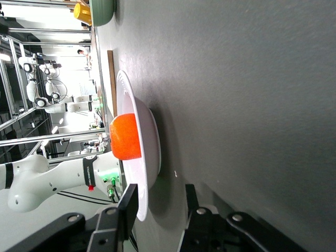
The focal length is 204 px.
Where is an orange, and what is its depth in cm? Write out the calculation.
Location: (126, 137)
Edges: (121, 114), (127, 159)
Apparent size = sqrt((127 - 121)**2 + (159 - 114)**2) = 45 px
Real size ~ 6.1 cm
Depth = focal length * real size / apparent size = 204 * 6.1 / 45 = 27.7 cm
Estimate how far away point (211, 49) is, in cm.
12.9
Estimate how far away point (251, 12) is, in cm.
9.4
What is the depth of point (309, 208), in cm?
7.9
